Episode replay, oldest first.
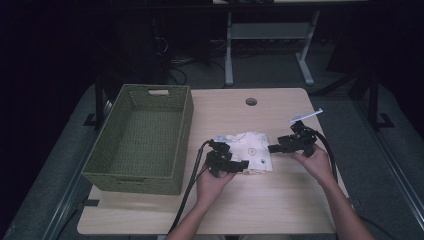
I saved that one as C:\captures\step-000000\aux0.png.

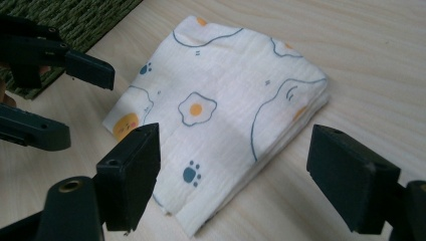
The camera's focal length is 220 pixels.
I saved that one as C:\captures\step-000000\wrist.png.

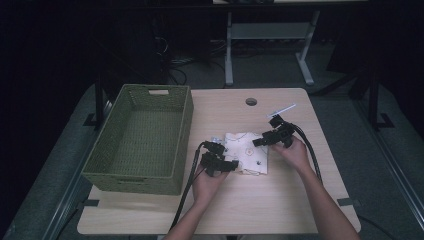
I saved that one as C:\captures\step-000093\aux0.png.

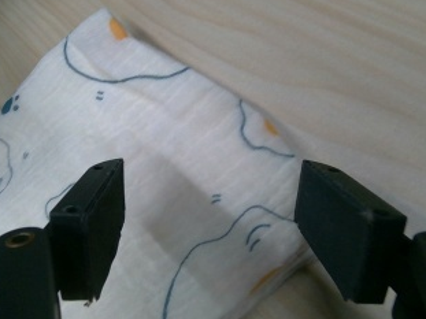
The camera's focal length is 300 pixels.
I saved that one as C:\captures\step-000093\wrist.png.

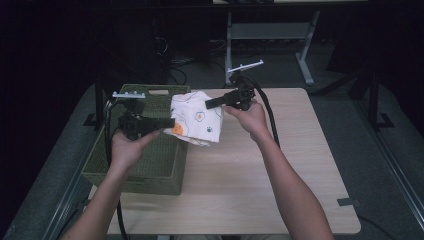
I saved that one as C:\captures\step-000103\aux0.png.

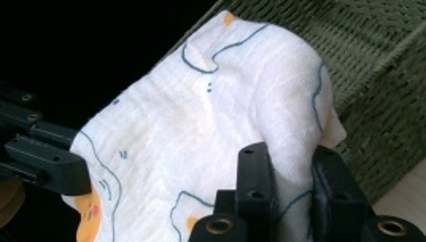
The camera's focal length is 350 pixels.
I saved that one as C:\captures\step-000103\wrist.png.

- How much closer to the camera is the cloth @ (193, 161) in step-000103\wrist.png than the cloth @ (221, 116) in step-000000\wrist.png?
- 0.040 m.
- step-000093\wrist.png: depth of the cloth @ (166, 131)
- Roughly 0.135 m.
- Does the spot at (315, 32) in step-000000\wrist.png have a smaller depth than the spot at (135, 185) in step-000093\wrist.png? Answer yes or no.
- No.
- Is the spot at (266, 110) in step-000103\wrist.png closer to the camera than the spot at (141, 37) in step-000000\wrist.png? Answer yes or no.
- Yes.
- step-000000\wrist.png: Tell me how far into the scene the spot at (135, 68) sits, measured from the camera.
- Roughly 0.252 m.
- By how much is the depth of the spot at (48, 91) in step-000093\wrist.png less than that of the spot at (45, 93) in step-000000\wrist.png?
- 0.157 m.
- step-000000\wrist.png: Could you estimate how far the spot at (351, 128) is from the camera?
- Roughly 0.143 m.
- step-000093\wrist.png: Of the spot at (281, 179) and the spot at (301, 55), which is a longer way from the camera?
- The spot at (301, 55).
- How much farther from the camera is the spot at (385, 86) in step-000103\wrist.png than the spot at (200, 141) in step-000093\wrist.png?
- 0.094 m.
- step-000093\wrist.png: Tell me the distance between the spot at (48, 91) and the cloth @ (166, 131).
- Roughly 0.070 m.
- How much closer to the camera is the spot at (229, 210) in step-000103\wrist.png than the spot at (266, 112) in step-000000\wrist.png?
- 0.070 m.
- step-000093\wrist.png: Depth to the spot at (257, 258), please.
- Roughly 0.114 m.
